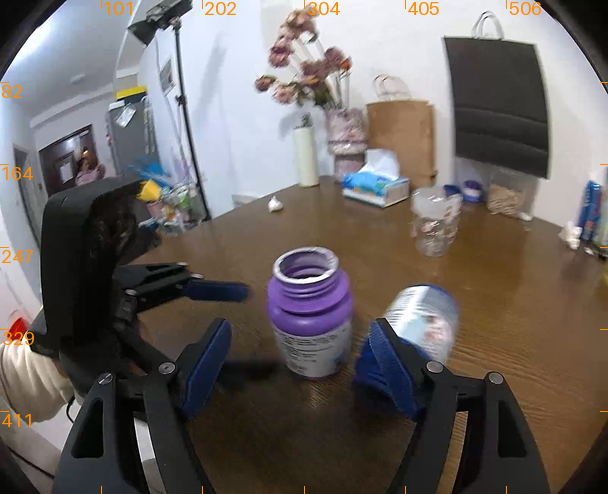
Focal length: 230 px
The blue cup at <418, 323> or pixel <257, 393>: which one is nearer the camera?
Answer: Checking the blue cup at <418, 323> against pixel <257, 393>, the one with less depth is the blue cup at <418, 323>.
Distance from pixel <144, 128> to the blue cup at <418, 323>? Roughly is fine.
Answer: The straight-line distance between the blue cup at <418, 323> and pixel <144, 128> is 282 centimetres.
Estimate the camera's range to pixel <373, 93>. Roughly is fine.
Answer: The distance between the lens and pixel <373, 93> is 56 centimetres.
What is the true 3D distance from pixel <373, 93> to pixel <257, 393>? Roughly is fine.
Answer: A string stretched from pixel <373, 93> to pixel <257, 393> would measure 77 centimetres.
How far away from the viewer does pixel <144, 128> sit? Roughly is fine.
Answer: The range from the camera to pixel <144, 128> is 182 centimetres.
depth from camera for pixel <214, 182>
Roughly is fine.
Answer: Pixel <214, 182> lies at roughly 148 centimetres from the camera.
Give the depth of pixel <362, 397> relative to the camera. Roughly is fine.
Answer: The depth of pixel <362, 397> is 15 centimetres.
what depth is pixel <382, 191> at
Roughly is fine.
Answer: Seen from the camera, pixel <382, 191> lies at a depth of 46 centimetres.
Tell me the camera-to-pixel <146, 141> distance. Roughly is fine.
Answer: The estimated depth of pixel <146, 141> from the camera is 190 centimetres.
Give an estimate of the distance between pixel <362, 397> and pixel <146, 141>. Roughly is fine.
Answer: In the real scene, pixel <362, 397> and pixel <146, 141> are separated by 279 centimetres, point to point.
